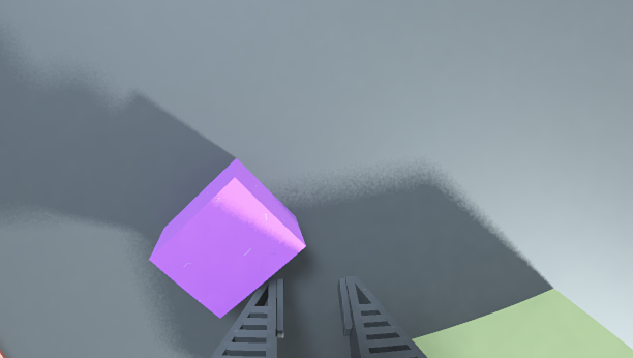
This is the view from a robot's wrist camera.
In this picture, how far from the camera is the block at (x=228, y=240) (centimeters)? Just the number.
12
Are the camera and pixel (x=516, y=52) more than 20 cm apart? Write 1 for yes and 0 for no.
0
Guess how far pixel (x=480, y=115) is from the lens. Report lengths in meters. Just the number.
0.15
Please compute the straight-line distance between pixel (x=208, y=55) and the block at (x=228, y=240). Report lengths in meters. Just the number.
0.06
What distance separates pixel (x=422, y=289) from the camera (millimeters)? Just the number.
169
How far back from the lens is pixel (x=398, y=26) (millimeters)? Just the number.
135
